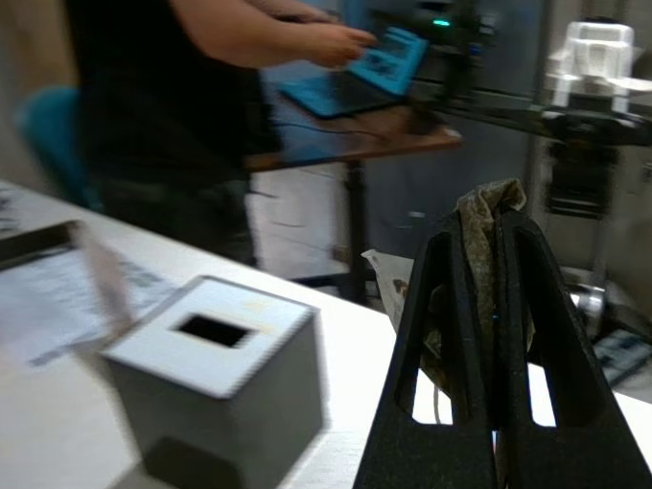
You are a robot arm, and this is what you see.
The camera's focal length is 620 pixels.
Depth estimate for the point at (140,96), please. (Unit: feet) 3.7 ft
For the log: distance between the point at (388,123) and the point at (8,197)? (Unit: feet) 2.8 ft
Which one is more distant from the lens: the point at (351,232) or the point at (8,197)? the point at (351,232)
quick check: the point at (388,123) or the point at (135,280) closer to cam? the point at (135,280)
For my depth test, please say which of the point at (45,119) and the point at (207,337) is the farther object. the point at (45,119)
